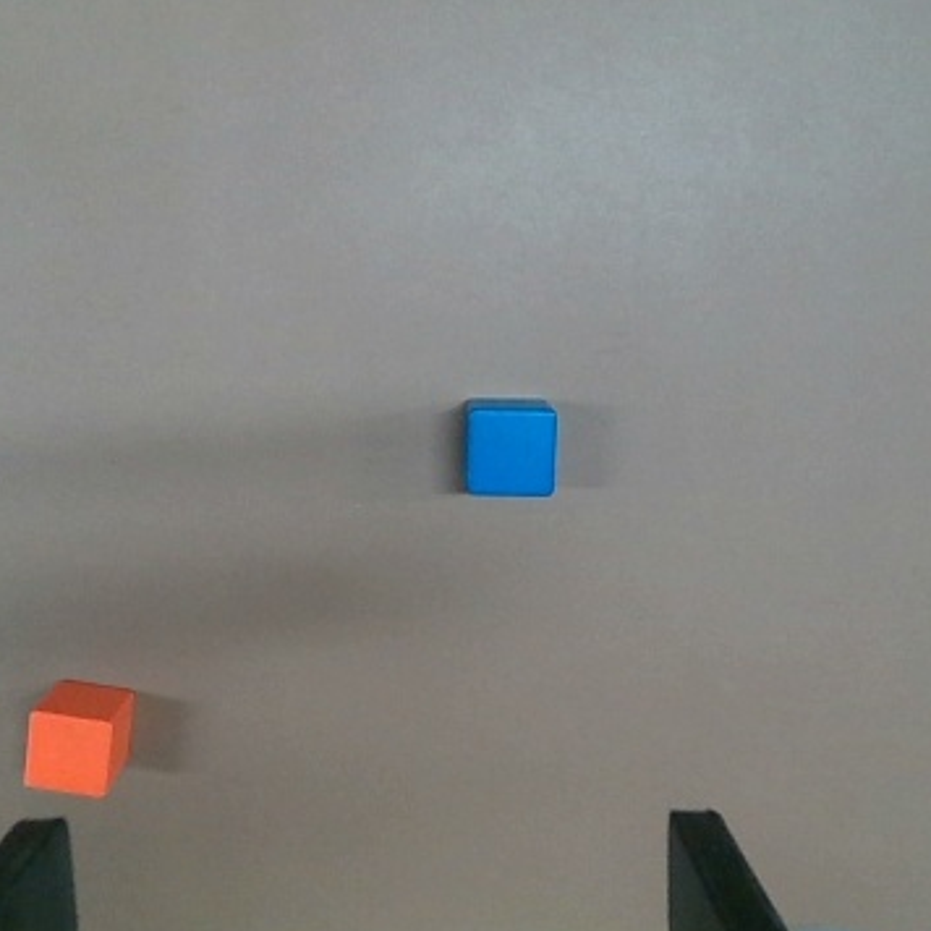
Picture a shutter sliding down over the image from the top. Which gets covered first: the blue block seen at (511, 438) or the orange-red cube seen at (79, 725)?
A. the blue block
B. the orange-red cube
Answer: A
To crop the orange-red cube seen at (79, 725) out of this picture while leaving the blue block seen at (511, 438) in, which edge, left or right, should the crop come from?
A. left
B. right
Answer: A
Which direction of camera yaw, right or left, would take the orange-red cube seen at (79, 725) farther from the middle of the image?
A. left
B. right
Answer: B
